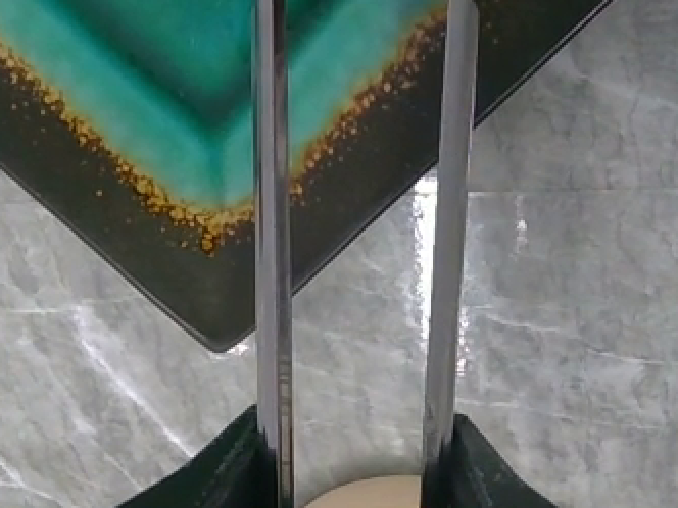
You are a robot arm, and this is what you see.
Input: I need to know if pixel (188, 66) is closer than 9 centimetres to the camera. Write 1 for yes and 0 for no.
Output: 0
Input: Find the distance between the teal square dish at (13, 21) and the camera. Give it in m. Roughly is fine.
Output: Around 0.22 metres.
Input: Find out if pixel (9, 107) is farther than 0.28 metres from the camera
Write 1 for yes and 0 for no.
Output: 0
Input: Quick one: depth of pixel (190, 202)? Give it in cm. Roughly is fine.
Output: Looks like 22 centimetres.
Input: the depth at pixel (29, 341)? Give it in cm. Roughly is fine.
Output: Its depth is about 28 centimetres.
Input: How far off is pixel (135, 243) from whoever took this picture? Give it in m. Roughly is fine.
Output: It's 0.23 metres away.
